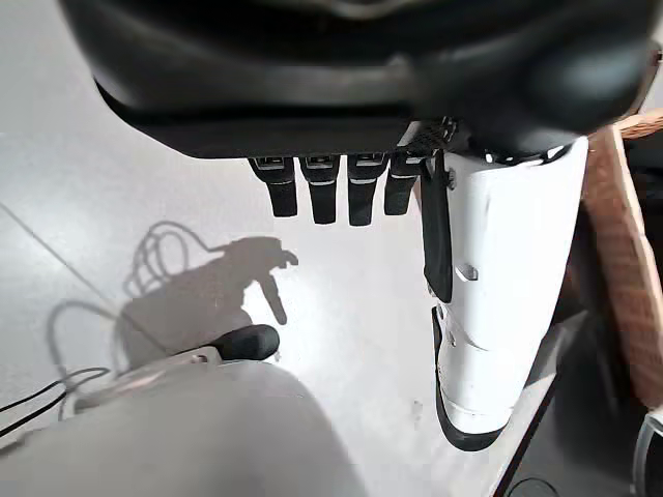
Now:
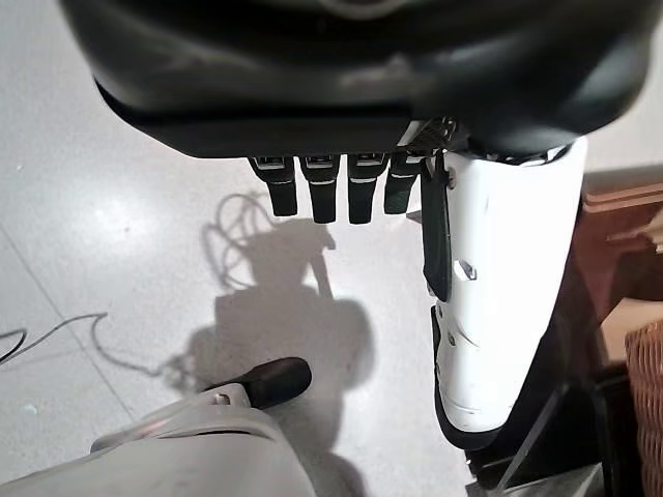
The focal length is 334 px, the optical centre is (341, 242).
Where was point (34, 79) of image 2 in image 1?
out of view
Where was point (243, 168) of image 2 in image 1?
hidden
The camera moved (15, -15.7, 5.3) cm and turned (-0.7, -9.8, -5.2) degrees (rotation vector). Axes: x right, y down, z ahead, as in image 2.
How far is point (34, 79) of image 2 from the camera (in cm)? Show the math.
Match in image 1: out of view, so can't triangulate
Estimated depth ≈ 59.2 cm
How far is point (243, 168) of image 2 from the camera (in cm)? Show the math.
Match in image 1: hidden, so can't triangulate
Estimated depth ≈ 60.5 cm
